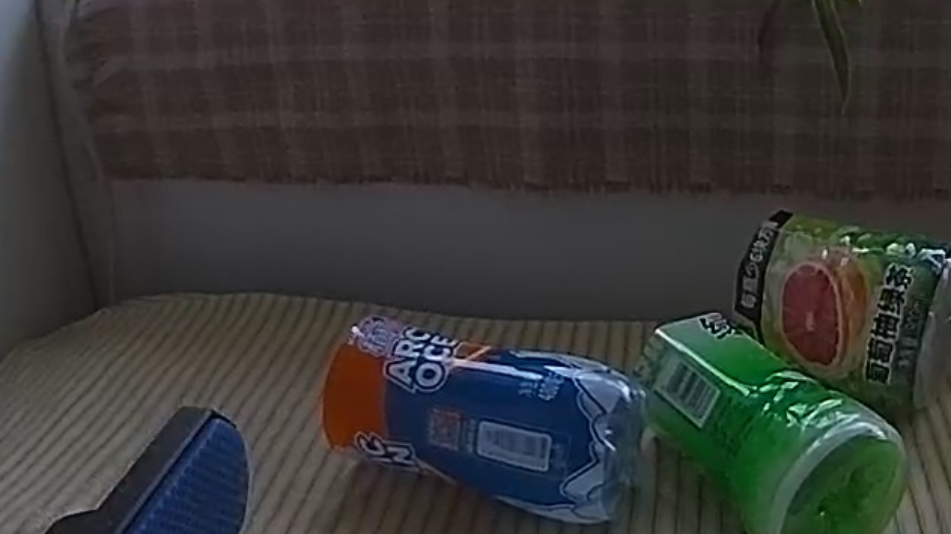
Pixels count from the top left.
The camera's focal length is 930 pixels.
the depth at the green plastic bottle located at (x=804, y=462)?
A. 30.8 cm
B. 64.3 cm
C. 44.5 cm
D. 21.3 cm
A.
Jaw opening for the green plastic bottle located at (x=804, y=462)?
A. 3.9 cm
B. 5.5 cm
B.
